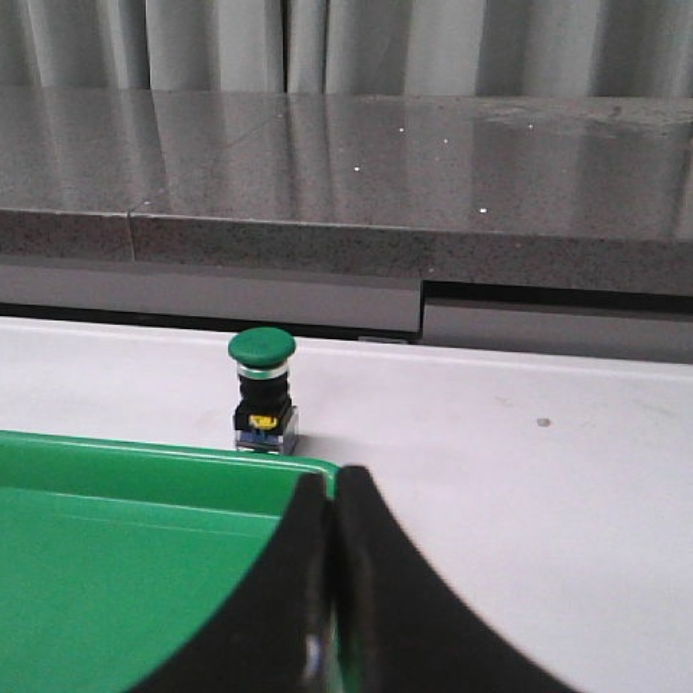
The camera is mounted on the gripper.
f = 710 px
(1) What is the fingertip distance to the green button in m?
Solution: About 0.282 m.
